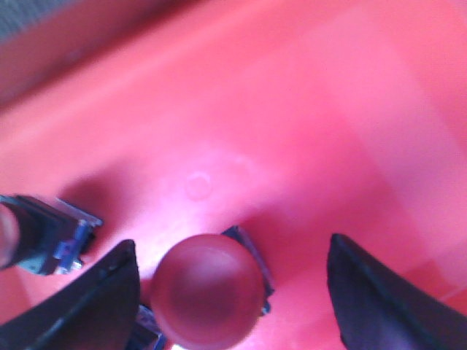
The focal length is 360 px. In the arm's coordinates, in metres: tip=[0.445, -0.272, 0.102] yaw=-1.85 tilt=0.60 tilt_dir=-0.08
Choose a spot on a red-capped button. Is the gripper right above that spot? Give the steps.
Red-capped button: at (207, 289)
Where the gripper would land: (240, 265)
Offset right in the picture ≈ -0.010 m
Offset up in the picture ≈ -0.007 m
Picture right, in the arm's axes = (cos(yaw), sin(yaw)) = (cos(-1.85), sin(-1.85)) = (-0.276, -0.961)
Picture up, in the arm's axes = (-sin(yaw), cos(yaw)) = (0.961, -0.276)
Move = offset right × picture right + offset up × picture up = -0.010 × (-0.276, -0.961) + (-0.007) × (0.961, -0.276) = (-0.004, 0.012) m
New position = tip + move = (0.445, -0.272) + (-0.004, 0.012) = (0.441, -0.260) m
Length of the move = √((-0.004)² + 0.012²) = 0.013 m
Lined up (within 0.02 m)? 0.013 < 0.02, so yes
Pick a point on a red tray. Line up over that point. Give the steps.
Red tray: at (306, 110)
Where the gripper would land: (240, 265)
Offset right in the picture ≈ 0.029 m
Offset up in the picture ≈ 0.079 m
Picture right, in the arm's axes = (cos(yaw), sin(yaw)) = (cos(-1.85), sin(-1.85)) = (-0.276, -0.961)
Picture up, in the arm's axes = (-sin(yaw), cos(yaw)) = (0.961, -0.276)
Move = offset right × picture right + offset up × picture up = 0.029 × (-0.276, -0.961) + 0.079 × (0.961, -0.276) = (0.068, -0.050) m
New position = tip + move = (0.445, -0.272) + (0.068, -0.050) = (0.513, -0.322) m
Length of the move = √(0.068² + (-0.050)²) = 0.084 m
Lined up before the move (within 0.02 m)? 0.084 ≥ 0.02, so no
